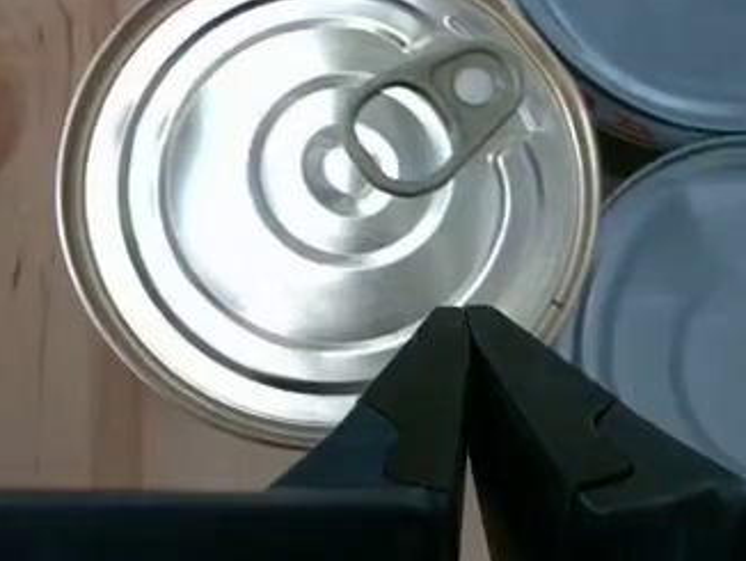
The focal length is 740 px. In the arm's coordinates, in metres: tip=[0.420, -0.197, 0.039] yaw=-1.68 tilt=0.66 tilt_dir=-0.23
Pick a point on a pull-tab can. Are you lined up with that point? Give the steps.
Pull-tab can: pixel (332, 175)
Where the gripper would land if lowered vertically: (436, 371)
Gap right in the picture ≈ -0.021 m
Gap up in the picture ≈ 0.026 m
Picture right, in the arm's axes = (cos(yaw), sin(yaw)) = (cos(-1.68), sin(-1.68)) = (-0.109, -0.994)
Picture up, in the arm's axes = (-sin(yaw), cos(yaw)) = (0.994, -0.109)
Move = gap right · picture right + gap up · picture up = -0.021 · (-0.109, -0.994) + 0.026 · (0.994, -0.109) = (0.028, 0.018) m
Target = tip + move = (0.420, -0.197) + (0.028, 0.018) = (0.448, -0.179) m
Distance to move = √(0.028² + 0.018²) = 0.033 m
Lined up (within 0.02 m)? 0.033 ≥ 0.02, so no
